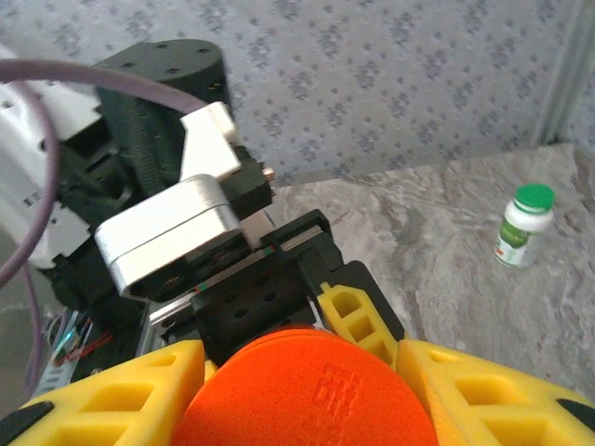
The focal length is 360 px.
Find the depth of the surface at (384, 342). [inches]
6 inches
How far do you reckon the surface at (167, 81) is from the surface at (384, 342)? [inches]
6 inches
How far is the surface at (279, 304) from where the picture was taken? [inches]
7 inches
